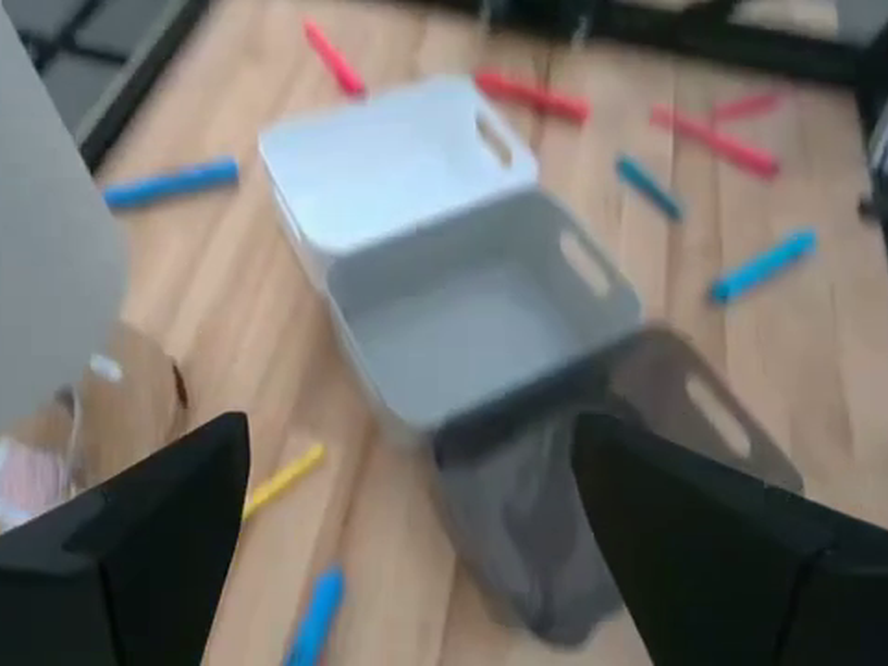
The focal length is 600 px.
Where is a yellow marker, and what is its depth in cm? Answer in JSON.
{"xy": [302, 465], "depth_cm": 42.2}
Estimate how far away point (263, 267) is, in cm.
51.1
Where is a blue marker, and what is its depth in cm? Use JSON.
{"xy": [798, 246], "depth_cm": 53.1}
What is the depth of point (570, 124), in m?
0.611
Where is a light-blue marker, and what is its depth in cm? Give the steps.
Position in the image: (629, 169)
Endpoints: (618, 161), (681, 212)
Apparent size = sqrt((681 - 618)^2 + (212 - 161)^2) = 81 px
Actual size: about 7.8 cm
Distance = focal length * actual size / apparent size = 600 * 7.8 / 81 = 57.8 cm
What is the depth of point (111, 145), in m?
0.573
